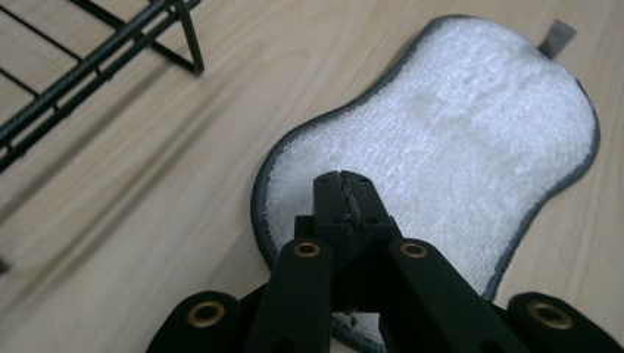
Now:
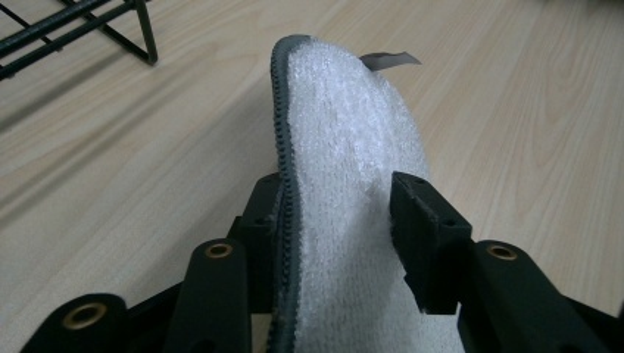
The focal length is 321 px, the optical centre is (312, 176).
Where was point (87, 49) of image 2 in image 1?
[132, 65]
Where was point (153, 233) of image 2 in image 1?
[224, 263]
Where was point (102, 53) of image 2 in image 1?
[147, 68]
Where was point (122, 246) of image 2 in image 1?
[195, 279]
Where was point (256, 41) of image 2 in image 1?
[304, 34]
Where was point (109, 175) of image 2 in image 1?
[172, 203]
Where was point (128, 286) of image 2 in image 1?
hidden
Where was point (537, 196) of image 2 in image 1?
out of view
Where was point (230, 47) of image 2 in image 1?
[277, 45]
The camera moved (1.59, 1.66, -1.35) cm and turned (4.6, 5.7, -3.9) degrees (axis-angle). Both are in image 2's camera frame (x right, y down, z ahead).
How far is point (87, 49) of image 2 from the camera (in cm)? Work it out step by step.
Same point in image 1: (132, 65)
Lens distortion: small
With the camera's turn undone = (132, 65) rotated by (-4.6, -5.7, 3.9) degrees = (101, 74)
Parallax in y = 74 - 49 = 25 px
Pixels from centre = 74 - 176 = -102 px
Depth = (focal length · move down - pixels from centre · move ahead) / parallax = (321 · 1.66 - (-102) · (-1.35)) / 25 = (532.86 - 137.7) / 25 = 395.16 / 25 = 15.8 cm
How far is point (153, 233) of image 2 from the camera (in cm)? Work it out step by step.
Same point in image 1: (224, 263)
Lens distortion: small
With the camera's turn undone = (224, 263) rotated by (-4.6, -5.7, 3.9) degrees = (179, 287)
Parallax in y = 287 - 233 = 54 px
Pixels from centre = 287 - 176 = 111 px
Depth = (focal length · move down - pixels from centre · move ahead) / parallax = (321 · 1.66 - 111 · (-1.35)) / 54 = (532.86 - (-149.85)) / 54 = 682.71 / 54 = 12.6 cm
